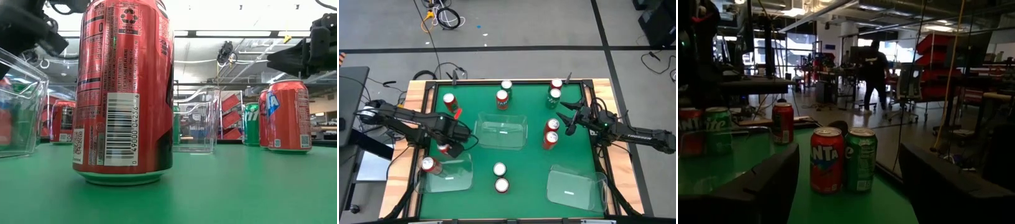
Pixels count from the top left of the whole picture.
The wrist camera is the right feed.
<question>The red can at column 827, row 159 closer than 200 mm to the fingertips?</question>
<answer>no</answer>
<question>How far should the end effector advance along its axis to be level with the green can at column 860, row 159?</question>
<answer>About 24.3 cm, forward only.</answer>
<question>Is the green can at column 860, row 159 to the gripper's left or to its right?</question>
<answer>Right!</answer>
